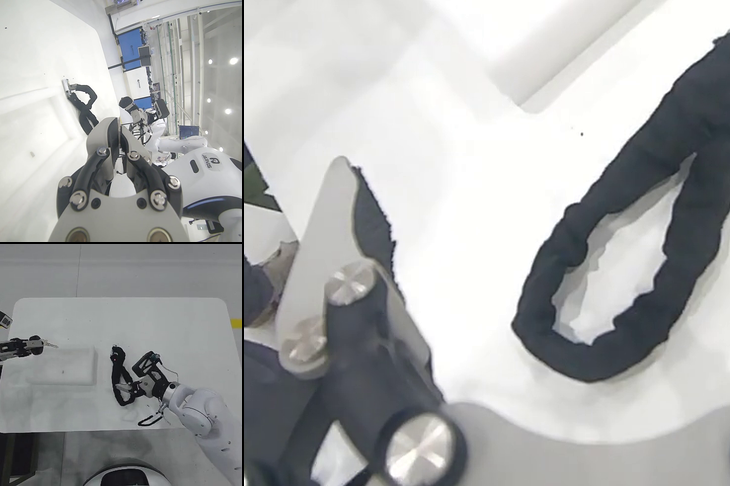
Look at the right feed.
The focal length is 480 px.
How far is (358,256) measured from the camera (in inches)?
3.92

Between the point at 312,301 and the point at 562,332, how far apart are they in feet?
0.65

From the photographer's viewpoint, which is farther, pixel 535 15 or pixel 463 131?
pixel 463 131

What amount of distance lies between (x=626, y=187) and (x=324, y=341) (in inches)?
7.75

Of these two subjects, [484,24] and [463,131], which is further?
[463,131]

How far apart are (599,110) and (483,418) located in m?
0.25

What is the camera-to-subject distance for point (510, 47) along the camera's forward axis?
0.27 m

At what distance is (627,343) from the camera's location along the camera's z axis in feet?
0.79

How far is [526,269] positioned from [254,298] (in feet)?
3.80

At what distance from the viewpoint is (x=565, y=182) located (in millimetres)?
289

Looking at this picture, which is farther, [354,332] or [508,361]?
[508,361]

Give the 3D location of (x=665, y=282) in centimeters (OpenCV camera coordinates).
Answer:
(8.9, 2.2, 23.6)

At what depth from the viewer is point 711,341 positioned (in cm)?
24.1

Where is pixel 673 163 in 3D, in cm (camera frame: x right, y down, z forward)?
(9.9, -4.0, 24.2)

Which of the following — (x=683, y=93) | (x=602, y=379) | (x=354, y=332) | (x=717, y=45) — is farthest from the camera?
(x=602, y=379)

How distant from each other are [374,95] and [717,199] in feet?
0.84

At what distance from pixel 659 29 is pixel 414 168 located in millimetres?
189

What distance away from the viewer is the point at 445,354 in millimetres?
310

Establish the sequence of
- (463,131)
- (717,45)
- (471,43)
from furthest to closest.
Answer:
(463,131)
(471,43)
(717,45)

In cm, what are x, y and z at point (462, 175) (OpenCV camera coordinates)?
(-1.6, -4.4, 32.1)

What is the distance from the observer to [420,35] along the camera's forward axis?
1.161 ft

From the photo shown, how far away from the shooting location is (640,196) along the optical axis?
26.7 centimetres

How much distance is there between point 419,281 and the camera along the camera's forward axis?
1.063 ft
